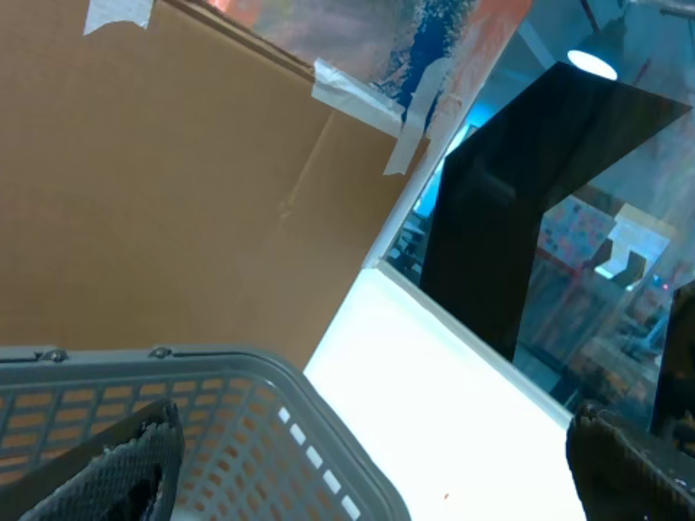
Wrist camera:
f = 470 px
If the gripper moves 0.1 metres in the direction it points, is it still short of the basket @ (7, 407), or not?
Yes

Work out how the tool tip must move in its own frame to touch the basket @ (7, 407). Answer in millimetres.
311 left, 214 down, 230 forward

